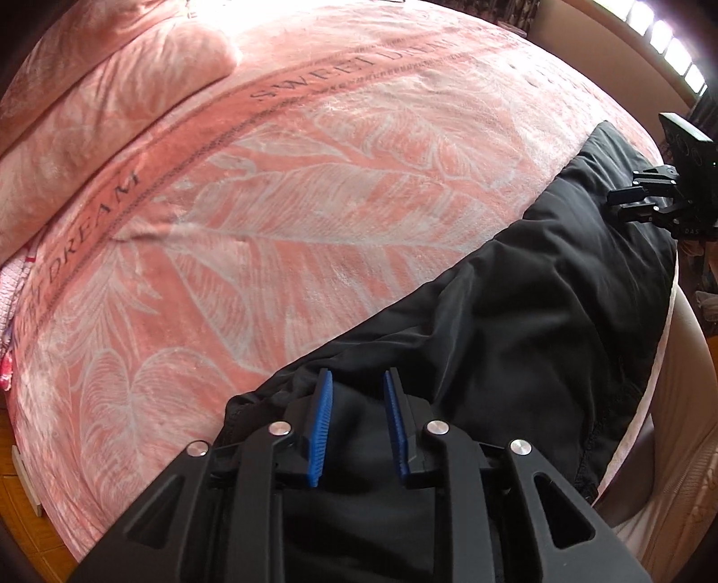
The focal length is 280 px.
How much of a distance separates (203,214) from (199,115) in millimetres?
190

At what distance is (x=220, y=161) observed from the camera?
22.2 centimetres

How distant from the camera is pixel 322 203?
0.204 metres

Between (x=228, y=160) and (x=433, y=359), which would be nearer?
(x=433, y=359)

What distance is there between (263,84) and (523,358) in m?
0.421

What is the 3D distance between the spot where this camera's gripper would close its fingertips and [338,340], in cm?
4.3

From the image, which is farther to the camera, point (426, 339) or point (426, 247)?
point (426, 247)

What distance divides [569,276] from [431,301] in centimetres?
10.2

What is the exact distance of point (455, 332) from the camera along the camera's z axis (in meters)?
0.146

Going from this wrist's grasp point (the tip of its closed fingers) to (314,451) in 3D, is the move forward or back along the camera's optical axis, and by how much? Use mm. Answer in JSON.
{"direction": "back", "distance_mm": 62}

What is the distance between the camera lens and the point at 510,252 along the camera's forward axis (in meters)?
0.164

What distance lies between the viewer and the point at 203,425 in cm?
15.8

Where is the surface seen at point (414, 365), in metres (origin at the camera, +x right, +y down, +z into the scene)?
(0.029, 0.031, 0.138)

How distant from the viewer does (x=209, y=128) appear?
24.0 centimetres

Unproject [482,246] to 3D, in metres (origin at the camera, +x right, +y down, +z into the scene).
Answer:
(0.092, -0.043, 0.186)

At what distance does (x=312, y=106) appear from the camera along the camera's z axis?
24.1 cm

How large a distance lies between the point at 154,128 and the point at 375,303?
0.411m

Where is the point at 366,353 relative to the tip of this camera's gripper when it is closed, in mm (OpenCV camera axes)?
(5, -10, 4)

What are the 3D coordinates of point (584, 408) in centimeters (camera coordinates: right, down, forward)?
(15.7, 7.2, 13.2)

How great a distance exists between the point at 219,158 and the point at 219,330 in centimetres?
17.8

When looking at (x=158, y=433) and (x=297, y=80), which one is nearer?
(x=158, y=433)

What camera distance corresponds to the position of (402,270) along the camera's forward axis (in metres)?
0.189

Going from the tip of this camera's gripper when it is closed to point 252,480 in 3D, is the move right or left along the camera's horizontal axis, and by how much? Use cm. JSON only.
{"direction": "left", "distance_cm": 2.5}

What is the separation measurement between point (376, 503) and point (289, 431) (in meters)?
0.080

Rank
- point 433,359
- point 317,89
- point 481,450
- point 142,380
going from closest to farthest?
point 481,450 < point 433,359 < point 142,380 < point 317,89

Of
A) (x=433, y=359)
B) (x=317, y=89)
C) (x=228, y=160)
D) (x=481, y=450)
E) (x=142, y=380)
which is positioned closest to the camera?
(x=481, y=450)

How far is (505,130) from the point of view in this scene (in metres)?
0.243
